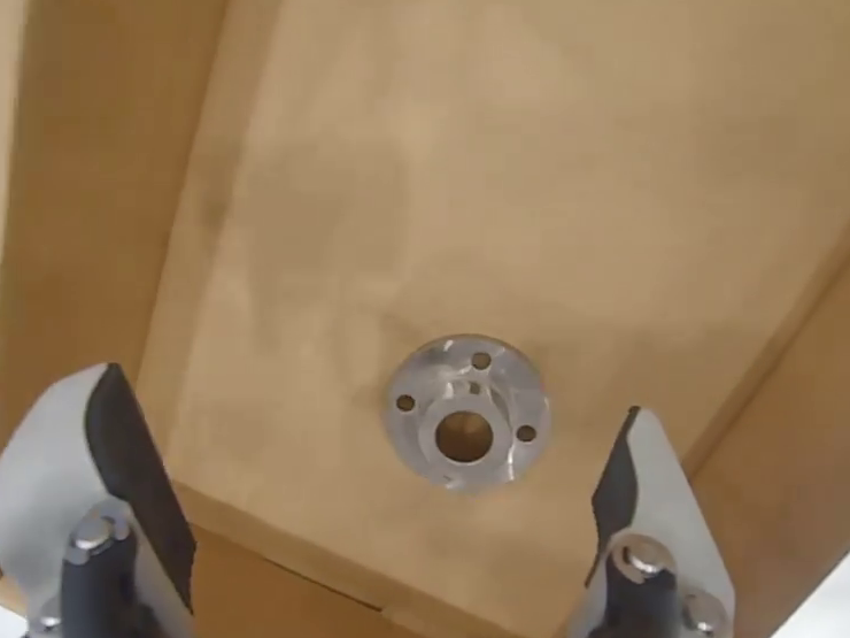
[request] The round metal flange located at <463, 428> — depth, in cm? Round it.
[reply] 20 cm.
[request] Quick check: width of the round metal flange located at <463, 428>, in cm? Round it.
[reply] 6 cm.
